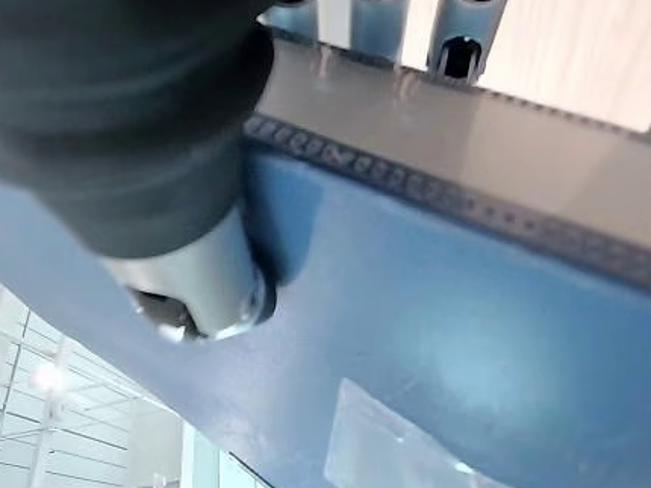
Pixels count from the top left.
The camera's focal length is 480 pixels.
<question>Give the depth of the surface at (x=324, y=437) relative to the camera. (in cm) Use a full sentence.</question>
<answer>The surface at (x=324, y=437) is at a depth of 17.4 cm.</answer>
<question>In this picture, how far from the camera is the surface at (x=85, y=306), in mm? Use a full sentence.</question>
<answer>The depth of the surface at (x=85, y=306) is 205 mm.</answer>
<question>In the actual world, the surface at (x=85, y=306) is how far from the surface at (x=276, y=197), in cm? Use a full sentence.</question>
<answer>The segment joining the surface at (x=85, y=306) and the surface at (x=276, y=197) has a length of 15.7 cm.</answer>
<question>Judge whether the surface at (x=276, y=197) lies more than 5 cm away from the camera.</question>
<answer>yes</answer>
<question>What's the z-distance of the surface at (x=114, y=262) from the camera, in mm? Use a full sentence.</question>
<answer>Relative to the camera, the surface at (x=114, y=262) sits at a depth of 81 mm.</answer>
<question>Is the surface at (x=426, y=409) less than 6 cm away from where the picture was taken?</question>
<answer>no</answer>
